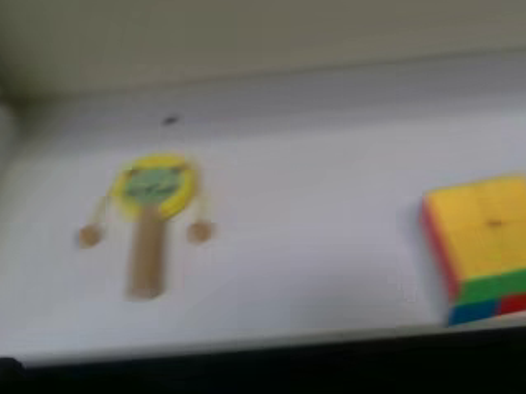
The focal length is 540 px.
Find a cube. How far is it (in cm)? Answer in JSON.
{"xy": [493, 249], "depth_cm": 23.9}
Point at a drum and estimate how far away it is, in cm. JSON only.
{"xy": [152, 216], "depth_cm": 32.0}
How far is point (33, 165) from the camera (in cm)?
36.3
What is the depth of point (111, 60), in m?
0.373
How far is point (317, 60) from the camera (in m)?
0.388
